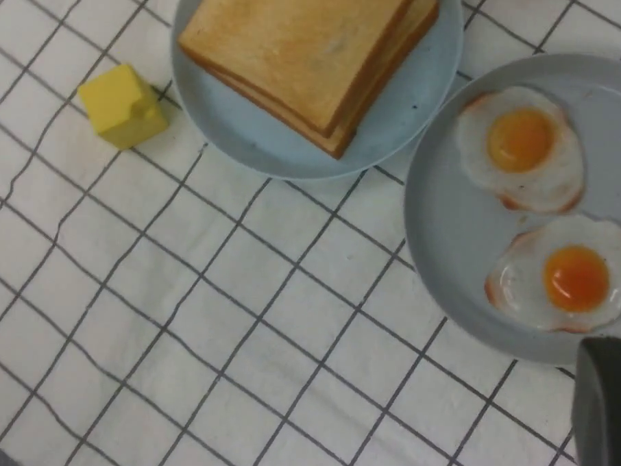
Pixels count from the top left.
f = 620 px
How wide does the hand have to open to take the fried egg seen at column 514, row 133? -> I'd say 7.1 centimetres.
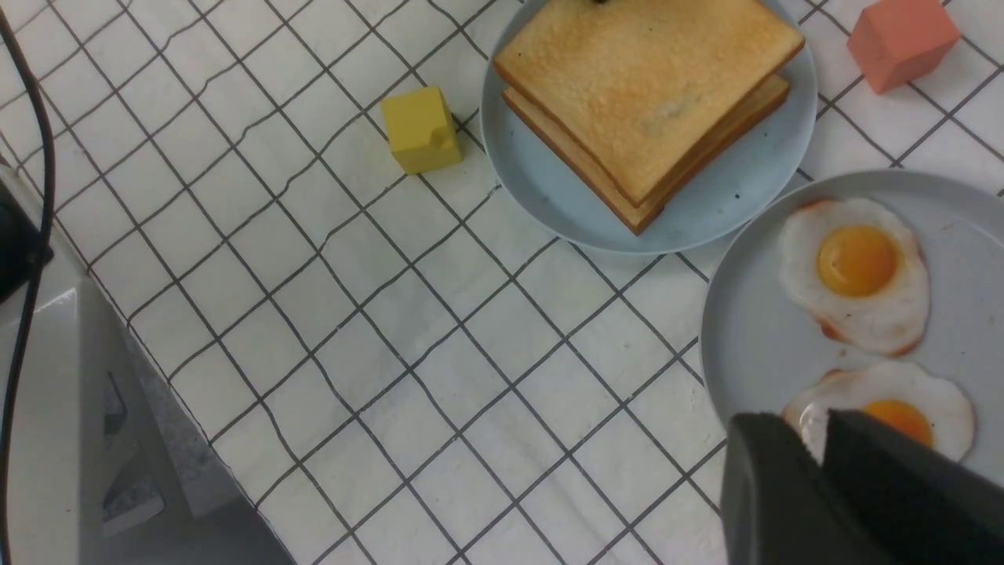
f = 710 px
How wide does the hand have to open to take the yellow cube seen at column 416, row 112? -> I'd say 3.7 centimetres.
